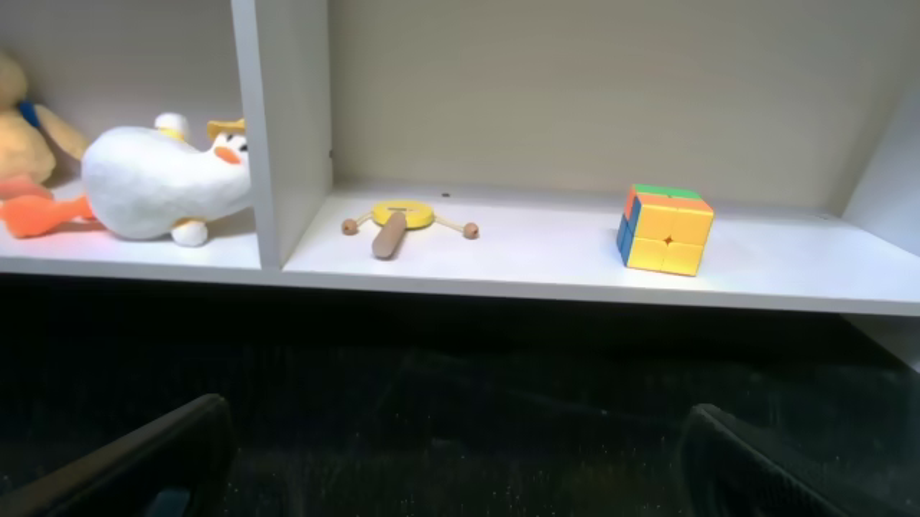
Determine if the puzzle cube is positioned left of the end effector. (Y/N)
N
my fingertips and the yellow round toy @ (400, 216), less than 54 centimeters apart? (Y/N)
Y
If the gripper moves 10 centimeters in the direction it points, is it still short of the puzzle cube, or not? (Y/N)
Y
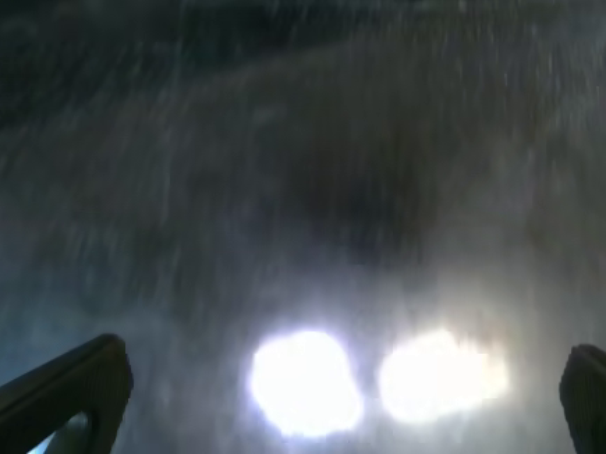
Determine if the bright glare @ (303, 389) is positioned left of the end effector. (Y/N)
Y
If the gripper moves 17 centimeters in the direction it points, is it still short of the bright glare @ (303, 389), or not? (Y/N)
N
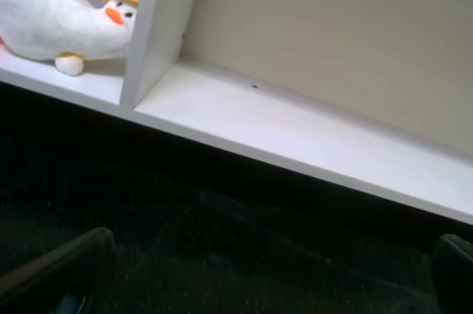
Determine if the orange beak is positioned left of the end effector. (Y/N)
Y
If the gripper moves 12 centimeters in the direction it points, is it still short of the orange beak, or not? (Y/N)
Y
